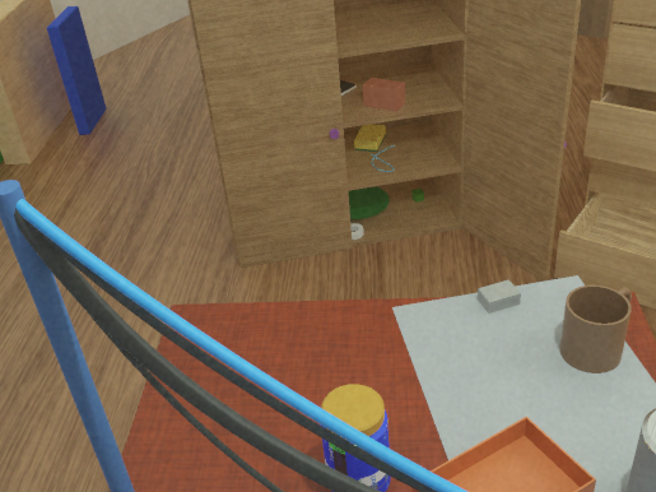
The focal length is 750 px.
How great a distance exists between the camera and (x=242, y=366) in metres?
0.465

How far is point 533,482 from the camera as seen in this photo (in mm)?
766

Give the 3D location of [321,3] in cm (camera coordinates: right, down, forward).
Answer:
(-1.6, -59.0, 183.2)

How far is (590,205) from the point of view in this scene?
2.147m

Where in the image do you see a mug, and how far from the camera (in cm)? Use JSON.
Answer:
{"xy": [595, 339], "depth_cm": 85.2}

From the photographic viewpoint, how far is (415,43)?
1950mm

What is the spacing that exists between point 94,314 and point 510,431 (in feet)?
1.588

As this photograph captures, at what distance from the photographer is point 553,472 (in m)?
0.774

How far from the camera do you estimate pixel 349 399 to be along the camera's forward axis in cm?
72.9

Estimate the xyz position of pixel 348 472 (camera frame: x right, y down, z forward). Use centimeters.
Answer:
(1.9, 21.9, 73.1)

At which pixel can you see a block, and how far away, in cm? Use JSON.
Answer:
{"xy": [498, 296], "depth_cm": 97.3}

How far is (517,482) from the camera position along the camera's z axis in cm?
76.7

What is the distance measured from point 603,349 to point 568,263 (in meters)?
1.221

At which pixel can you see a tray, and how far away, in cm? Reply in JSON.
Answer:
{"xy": [515, 479], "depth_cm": 77.0}

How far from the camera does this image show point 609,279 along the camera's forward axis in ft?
6.509

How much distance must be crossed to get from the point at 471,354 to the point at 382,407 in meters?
0.238
